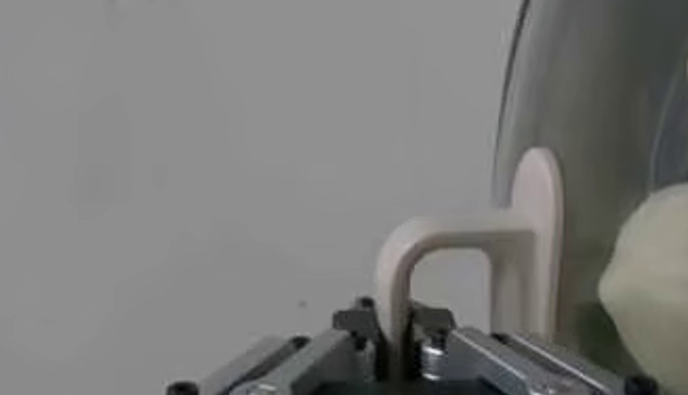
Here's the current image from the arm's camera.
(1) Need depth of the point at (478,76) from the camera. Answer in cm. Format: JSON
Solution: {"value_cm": 50.2}
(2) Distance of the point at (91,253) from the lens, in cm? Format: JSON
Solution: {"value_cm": 51.2}
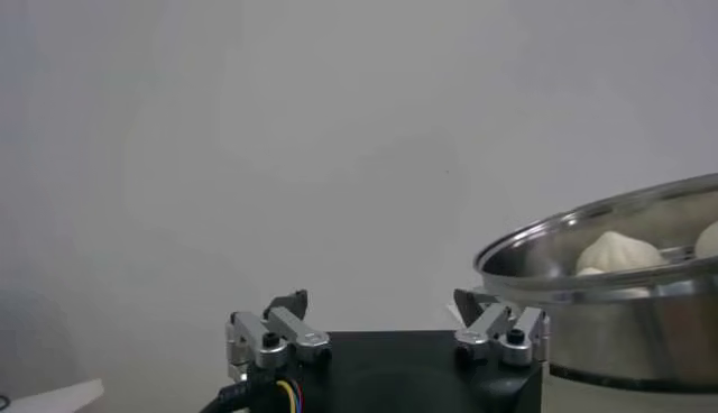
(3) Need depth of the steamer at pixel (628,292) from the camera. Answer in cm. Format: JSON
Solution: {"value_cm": 21.2}
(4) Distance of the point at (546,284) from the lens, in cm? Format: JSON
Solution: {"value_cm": 24.9}
